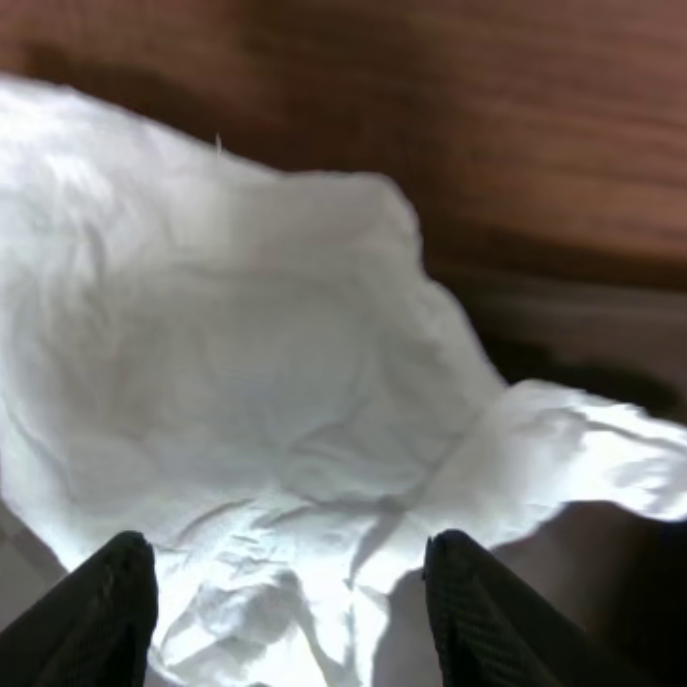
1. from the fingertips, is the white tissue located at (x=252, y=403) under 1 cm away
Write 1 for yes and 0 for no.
0
